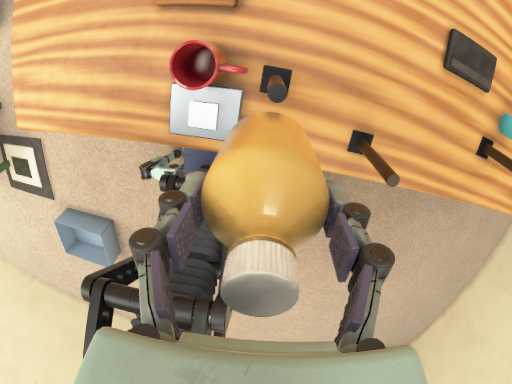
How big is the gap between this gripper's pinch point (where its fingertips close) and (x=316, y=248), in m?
1.455

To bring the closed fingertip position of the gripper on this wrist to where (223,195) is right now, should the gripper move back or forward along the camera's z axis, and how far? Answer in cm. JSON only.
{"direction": "back", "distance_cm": 2.7}

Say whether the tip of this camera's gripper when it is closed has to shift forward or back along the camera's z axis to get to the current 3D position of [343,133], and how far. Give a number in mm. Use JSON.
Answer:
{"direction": "forward", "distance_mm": 249}

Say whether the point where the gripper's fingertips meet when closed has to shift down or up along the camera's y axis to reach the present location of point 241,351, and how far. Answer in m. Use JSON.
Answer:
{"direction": "down", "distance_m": 0.028}

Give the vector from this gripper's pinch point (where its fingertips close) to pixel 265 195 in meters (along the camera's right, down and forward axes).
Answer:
(-0.001, -0.006, -0.034)

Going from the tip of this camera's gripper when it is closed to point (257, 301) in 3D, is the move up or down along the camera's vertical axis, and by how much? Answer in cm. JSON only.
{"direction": "down", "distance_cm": 3.2}

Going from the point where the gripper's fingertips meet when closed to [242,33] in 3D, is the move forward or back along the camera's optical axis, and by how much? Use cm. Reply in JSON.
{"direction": "forward", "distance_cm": 18.0}

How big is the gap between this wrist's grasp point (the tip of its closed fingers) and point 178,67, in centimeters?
27.2

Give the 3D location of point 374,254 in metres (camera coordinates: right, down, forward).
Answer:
(0.047, 0.025, 0.089)

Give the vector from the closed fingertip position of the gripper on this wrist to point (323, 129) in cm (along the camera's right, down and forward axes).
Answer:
(10.5, -10.9, 24.8)

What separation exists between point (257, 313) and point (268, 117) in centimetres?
12.3

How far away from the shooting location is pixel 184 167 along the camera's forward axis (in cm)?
95.1

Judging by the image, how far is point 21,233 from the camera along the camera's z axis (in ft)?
5.790

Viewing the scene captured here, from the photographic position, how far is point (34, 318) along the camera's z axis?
1753mm

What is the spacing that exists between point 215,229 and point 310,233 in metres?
0.048

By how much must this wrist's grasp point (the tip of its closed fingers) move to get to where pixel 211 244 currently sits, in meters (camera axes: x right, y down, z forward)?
(-0.114, 0.121, 0.453)

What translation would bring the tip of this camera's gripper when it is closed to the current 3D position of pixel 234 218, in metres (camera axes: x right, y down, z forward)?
(-0.014, 0.004, -0.032)

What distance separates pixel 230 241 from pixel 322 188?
0.051 m

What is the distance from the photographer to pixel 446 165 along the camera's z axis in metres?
0.396

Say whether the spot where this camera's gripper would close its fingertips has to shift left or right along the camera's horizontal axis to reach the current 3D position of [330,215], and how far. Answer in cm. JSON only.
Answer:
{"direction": "right", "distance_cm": 3.4}
